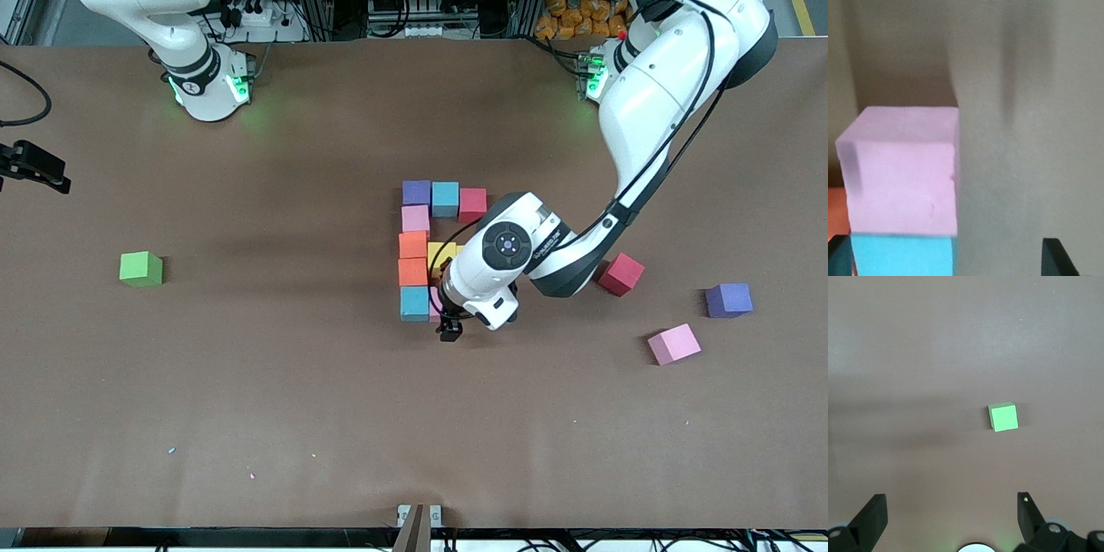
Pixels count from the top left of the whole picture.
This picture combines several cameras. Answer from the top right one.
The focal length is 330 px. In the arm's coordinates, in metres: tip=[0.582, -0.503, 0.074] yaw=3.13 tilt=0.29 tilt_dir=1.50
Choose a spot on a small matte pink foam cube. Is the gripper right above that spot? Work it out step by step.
Small matte pink foam cube: at (903, 175)
Spot straight below the gripper: (949, 233)
Gap right in the image ≈ -0.022 m
Gap up in the image ≈ 0.037 m
Image right, in the arm's axes = (cos(yaw), sin(yaw)) = (cos(3.13), sin(3.13)) = (-1.000, 0.012)
Image up, in the arm's axes = (-sin(yaw), cos(yaw)) = (-0.012, -1.000)
Move = gap right × image right + gap up × image up = -0.022 × (-1.000, 0.012) + 0.037 × (-0.012, -1.000) = (0.022, -0.037) m
Goal = tip + move = (0.582, -0.503) + (0.022, -0.037) = (0.604, -0.540) m
Length of the move = √(0.022² + (-0.037)²) = 0.043 m
Lined up (within 0.02 m)? 0.043 ≥ 0.02, so no
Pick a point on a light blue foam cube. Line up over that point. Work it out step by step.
Light blue foam cube: at (905, 269)
Spot straight below the gripper: (949, 233)
Gap right in the image ≈ -0.028 m
Gap up in the image ≈ -0.028 m
Image right, in the arm's axes = (cos(yaw), sin(yaw)) = (cos(3.13), sin(3.13)) = (-1.000, 0.012)
Image up, in the arm's axes = (-sin(yaw), cos(yaw)) = (-0.012, -1.000)
Move = gap right × image right + gap up × image up = -0.028 × (-1.000, 0.012) + (-0.028) × (-0.012, -1.000) = (0.028, 0.028) m
Goal = tip + move = (0.582, -0.503) + (0.028, 0.028) = (0.610, -0.475) m
Length of the move = √(0.028² + 0.028²) = 0.040 m
Lined up before the move (within 0.02 m)? 0.040 ≥ 0.02, so no
